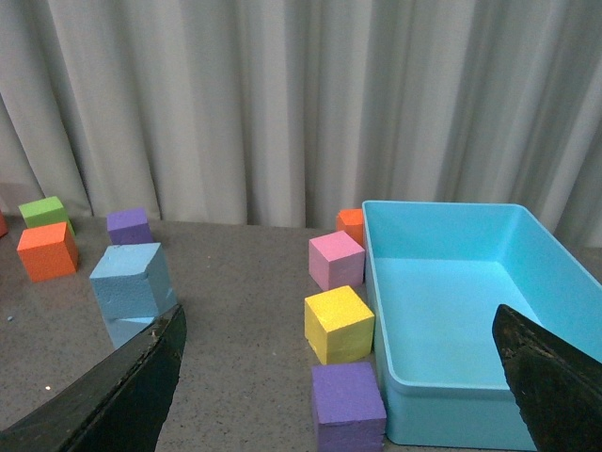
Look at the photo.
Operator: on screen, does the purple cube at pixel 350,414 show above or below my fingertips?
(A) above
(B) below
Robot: B
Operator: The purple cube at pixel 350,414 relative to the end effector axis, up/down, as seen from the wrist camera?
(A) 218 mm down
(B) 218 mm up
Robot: A
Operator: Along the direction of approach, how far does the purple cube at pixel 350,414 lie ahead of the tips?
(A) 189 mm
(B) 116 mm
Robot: B
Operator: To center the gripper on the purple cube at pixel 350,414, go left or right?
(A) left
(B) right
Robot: B
